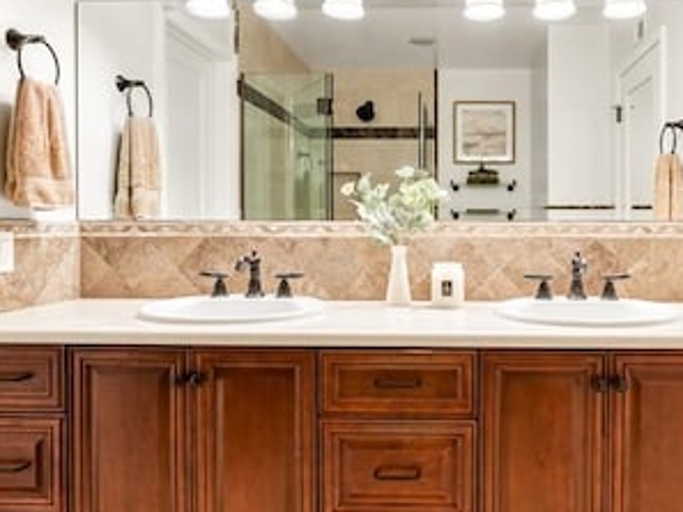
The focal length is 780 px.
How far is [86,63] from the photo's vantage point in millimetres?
2659

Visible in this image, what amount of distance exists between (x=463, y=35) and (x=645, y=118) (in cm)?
63

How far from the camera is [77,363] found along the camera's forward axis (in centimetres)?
201

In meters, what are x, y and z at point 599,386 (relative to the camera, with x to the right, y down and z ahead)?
(0.60, 0.31, 1.77)

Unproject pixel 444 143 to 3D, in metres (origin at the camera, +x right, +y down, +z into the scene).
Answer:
(0.34, -0.36, 2.47)

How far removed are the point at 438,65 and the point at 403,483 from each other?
1.31 m

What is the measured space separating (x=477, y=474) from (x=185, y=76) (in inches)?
62.4

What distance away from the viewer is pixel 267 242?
2575 mm

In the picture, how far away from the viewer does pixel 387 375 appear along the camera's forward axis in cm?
187

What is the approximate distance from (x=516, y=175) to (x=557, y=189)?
139 mm

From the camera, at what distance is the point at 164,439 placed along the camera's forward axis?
1983mm

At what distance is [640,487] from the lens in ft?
5.81

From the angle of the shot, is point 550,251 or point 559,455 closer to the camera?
point 559,455

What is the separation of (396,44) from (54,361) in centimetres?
136

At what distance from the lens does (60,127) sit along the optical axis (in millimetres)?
2378

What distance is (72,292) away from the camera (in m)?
2.67

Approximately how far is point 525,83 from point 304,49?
72 cm

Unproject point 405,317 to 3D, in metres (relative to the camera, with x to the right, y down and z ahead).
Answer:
(0.18, 0.17, 2.10)

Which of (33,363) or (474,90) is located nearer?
(33,363)

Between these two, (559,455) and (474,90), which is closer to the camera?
(559,455)

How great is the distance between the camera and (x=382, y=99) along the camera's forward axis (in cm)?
250
